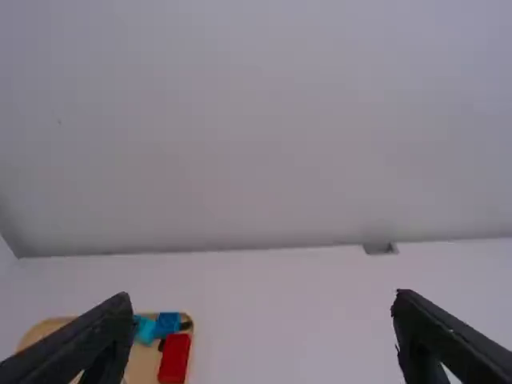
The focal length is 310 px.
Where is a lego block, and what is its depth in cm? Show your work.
Location: (174, 358)
Edges: (162, 356), (187, 360)
Apparent span = √((187 - 162)² + (360 - 356)²) = 25 px
True span ≈ 3.6 cm
Depth = focal length · true span / apparent span = 310 · 3.6 / 25 = 44.6 cm
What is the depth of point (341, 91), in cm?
50.3
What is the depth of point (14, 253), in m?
0.650
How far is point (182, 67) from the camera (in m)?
0.474
